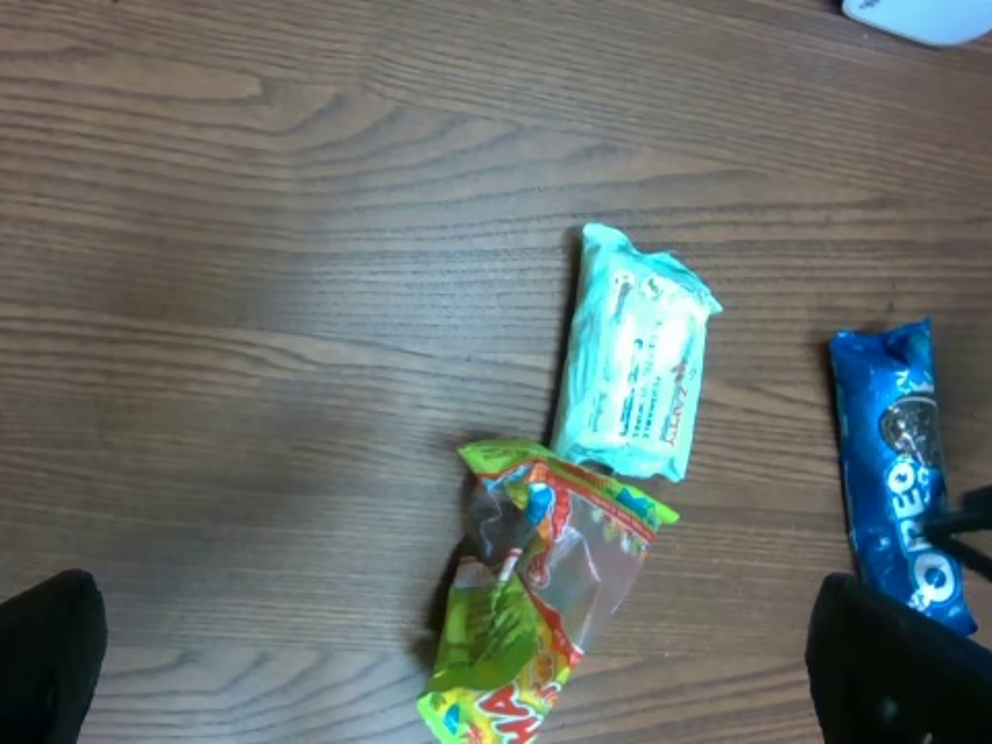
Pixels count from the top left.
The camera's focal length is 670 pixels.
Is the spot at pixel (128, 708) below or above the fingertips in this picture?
Below

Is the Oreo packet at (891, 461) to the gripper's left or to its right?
Right

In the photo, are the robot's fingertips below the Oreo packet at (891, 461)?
Yes

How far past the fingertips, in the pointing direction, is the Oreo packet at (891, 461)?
0.240 meters

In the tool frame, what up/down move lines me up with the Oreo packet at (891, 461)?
Down 0.134 meters

